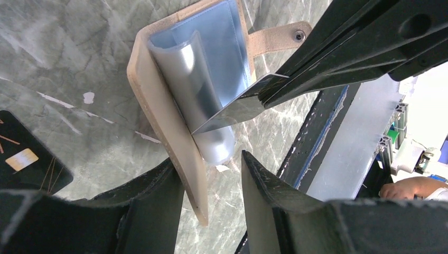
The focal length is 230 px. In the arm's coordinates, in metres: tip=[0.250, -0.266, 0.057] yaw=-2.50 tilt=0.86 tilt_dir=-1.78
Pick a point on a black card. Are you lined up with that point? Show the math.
Black card: pixel (33, 170)
Going straight down, the gripper lands at: (203, 148)
Offset right in the image ≈ -0.092 m
Offset up in the image ≈ 0.002 m
Image right, in the arm's axes = (cos(yaw), sin(yaw)) = (cos(-2.50), sin(-2.50)) = (-0.801, -0.598)
Image up, in the arm's axes = (-sin(yaw), cos(yaw)) = (0.598, -0.801)
Move = offset right × image right + offset up × image up = -0.092 × (-0.801, -0.598) + 0.002 × (0.598, -0.801) = (0.075, 0.053) m
Goal = tip + move = (0.250, -0.266) + (0.075, 0.053) = (0.325, -0.213) m
Length of the move = √(0.075² + 0.053²) = 0.092 m
Lined up (within 0.02 m)? 0.092 ≥ 0.02, so no
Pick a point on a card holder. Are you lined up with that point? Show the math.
Card holder: pixel (271, 39)
Going straight down, the gripper lands at: (203, 148)
Offset right in the image ≈ 0.075 m
Offset up in the image ≈ 0.071 m
Image right, in the arm's axes = (cos(yaw), sin(yaw)) = (cos(-2.50), sin(-2.50)) = (-0.801, -0.598)
Image up, in the arm's axes = (-sin(yaw), cos(yaw)) = (0.598, -0.801)
Move = offset right × image right + offset up × image up = 0.075 × (-0.801, -0.598) + 0.071 × (0.598, -0.801) = (-0.018, -0.102) m
Goal = tip + move = (0.250, -0.266) + (-0.018, -0.102) = (0.232, -0.368) m
Length of the move = √((-0.018)² + (-0.102)²) = 0.104 m
Lined up (within 0.02 m)? 0.104 ≥ 0.02, so no
